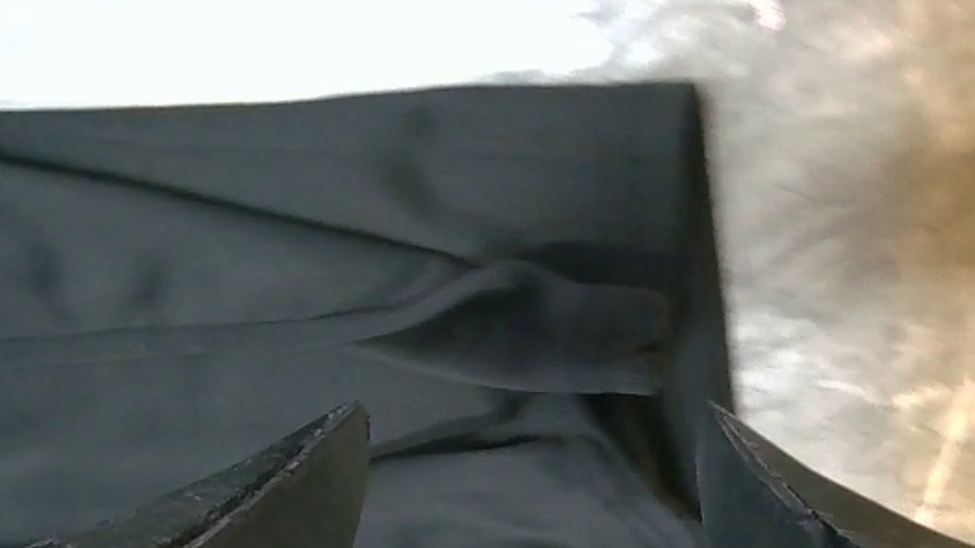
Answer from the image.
How much more must the gripper move forward for its fingers to be level with the black cloth at x=480, y=262?
About 6.1cm.
Which side of the fingers is the black cloth at x=480, y=262 on, and how far over?
1.6cm to the left or so.
